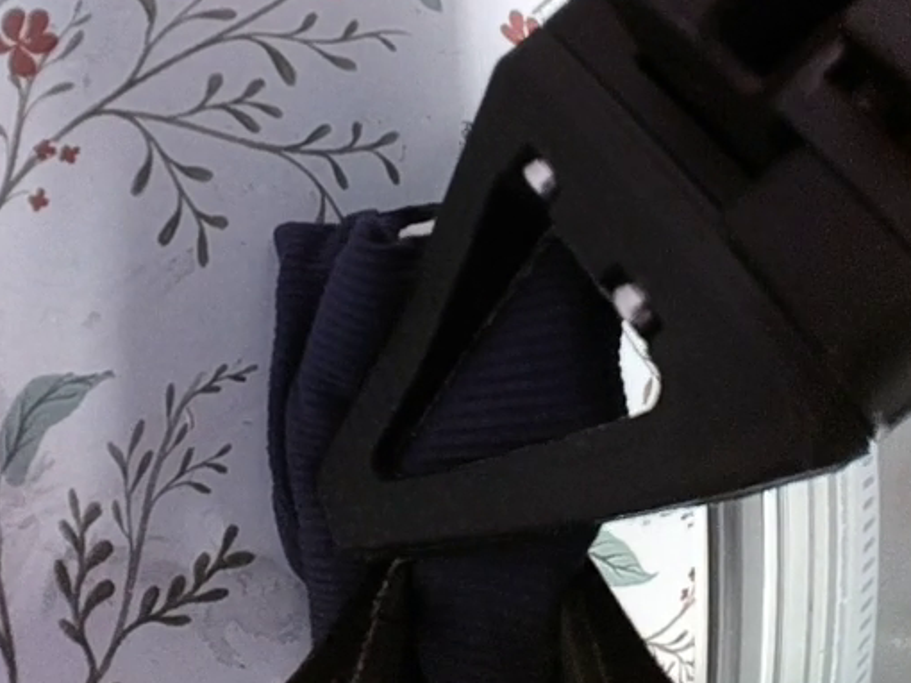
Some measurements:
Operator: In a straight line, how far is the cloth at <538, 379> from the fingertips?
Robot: 3.8cm.
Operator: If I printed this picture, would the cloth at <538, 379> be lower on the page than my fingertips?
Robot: No.
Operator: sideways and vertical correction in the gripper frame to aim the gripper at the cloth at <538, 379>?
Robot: 0.8cm right, 3.7cm up.
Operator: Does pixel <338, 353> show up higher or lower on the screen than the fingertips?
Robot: Higher.
